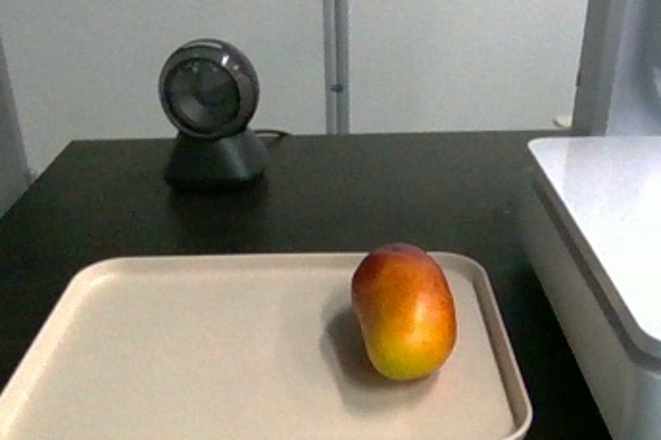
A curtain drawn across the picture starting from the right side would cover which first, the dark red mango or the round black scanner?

The dark red mango.

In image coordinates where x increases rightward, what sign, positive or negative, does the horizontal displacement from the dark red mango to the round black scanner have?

Negative.

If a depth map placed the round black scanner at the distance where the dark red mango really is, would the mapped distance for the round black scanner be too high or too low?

Too low.

